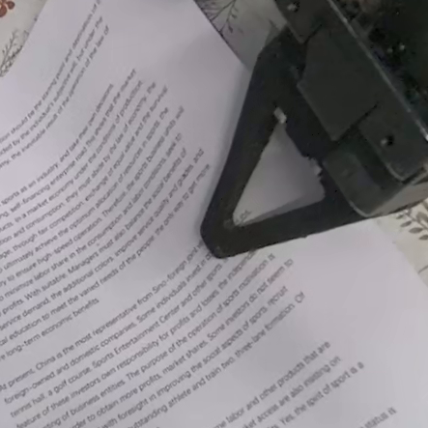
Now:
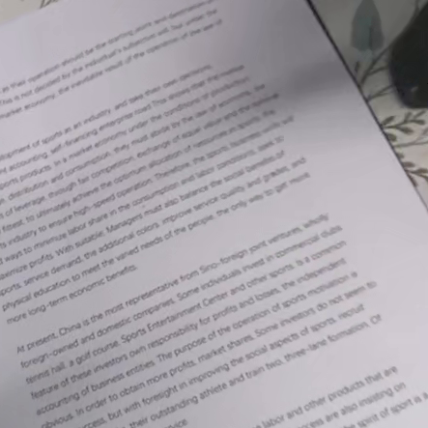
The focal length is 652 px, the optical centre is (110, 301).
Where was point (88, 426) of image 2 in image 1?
out of view
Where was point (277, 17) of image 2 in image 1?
[196, 58]
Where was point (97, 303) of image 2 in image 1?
[68, 334]
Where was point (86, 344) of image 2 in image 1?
[62, 372]
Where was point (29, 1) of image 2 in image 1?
out of view
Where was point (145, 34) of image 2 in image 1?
[82, 91]
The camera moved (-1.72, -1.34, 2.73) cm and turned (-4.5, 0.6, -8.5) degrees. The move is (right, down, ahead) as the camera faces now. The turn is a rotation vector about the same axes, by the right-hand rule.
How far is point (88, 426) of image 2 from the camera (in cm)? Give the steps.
In image 1: out of view, so can't triangulate
Depth by eye ≈ 26.2 cm
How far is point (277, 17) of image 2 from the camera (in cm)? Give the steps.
In image 1: (196, 58)
Lens distortion: small, but non-square pixels can throw off triangulation
Depth by eye ≈ 30.4 cm
